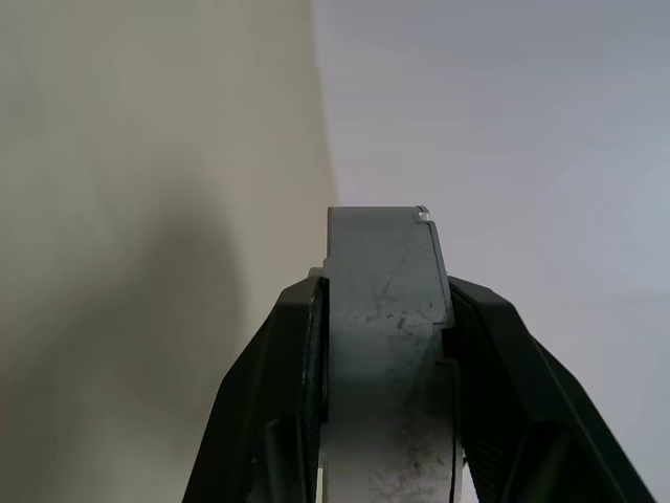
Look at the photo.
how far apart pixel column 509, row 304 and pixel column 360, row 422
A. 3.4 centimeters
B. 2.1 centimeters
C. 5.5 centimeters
A
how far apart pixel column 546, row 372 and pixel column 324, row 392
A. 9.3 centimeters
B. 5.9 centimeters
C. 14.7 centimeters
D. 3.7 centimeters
D
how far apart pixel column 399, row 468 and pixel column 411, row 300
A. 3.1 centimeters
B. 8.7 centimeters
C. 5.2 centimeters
A
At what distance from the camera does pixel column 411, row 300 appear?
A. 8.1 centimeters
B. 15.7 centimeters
A
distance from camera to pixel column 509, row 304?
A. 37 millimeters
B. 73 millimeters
B
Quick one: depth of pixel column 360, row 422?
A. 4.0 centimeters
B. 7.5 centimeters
B
